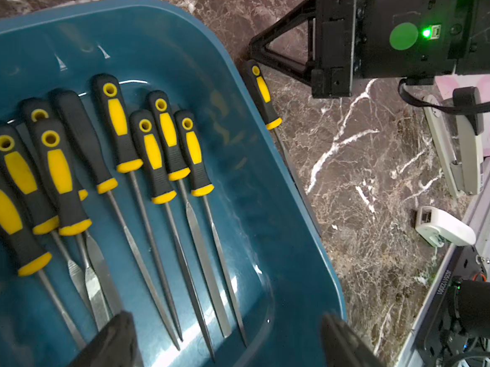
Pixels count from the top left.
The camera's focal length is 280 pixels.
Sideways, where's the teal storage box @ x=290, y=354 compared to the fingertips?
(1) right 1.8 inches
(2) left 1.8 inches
1
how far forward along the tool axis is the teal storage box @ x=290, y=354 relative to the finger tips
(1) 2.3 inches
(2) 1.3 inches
1
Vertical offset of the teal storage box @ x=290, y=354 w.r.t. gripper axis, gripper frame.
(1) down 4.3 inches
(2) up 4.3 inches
1
